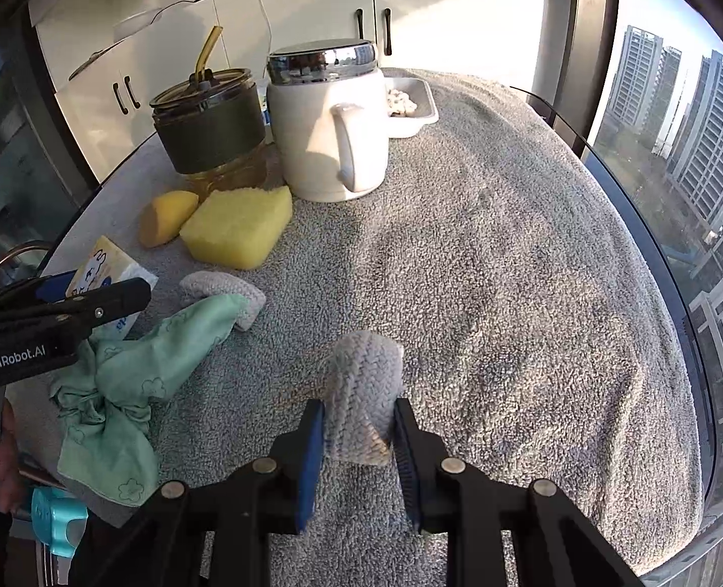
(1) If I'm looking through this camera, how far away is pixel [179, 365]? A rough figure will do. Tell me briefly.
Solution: 126 millimeters, roughly.
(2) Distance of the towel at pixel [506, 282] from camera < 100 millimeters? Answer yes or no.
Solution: no
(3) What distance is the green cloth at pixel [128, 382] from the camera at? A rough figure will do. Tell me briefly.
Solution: Roughly 111 millimeters.
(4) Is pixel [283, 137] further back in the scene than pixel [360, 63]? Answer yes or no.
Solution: yes
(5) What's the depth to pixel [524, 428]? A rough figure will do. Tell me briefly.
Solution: Approximately 125 millimeters.
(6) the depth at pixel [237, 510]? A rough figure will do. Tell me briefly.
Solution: Approximately 52 millimeters.
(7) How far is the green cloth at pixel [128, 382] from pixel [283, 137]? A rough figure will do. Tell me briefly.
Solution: Approximately 180 millimeters.
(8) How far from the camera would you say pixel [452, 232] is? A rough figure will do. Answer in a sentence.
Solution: It's 206 millimeters away.
